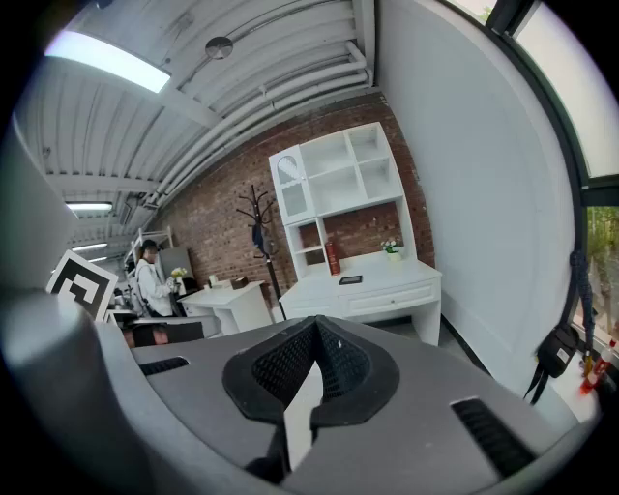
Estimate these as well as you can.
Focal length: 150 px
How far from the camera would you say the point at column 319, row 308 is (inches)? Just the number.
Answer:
33.5
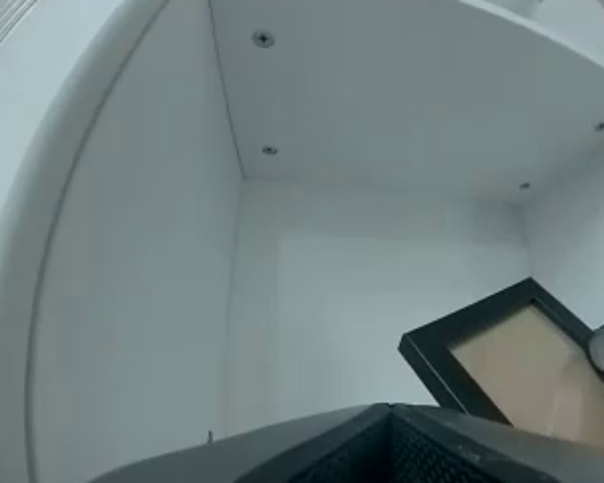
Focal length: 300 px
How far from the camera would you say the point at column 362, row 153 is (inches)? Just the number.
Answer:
11.8
